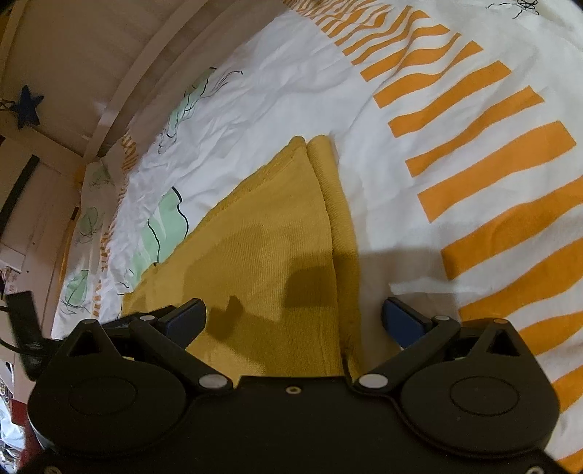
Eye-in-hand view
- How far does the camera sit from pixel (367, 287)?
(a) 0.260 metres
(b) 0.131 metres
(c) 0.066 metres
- b
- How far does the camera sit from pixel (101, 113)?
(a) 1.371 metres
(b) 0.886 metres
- b
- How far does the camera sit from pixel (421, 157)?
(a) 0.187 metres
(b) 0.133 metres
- b
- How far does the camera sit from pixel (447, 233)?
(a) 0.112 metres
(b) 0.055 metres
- a
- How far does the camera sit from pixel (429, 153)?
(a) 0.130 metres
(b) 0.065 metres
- a
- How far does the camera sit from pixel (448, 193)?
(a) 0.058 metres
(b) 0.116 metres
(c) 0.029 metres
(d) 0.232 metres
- b
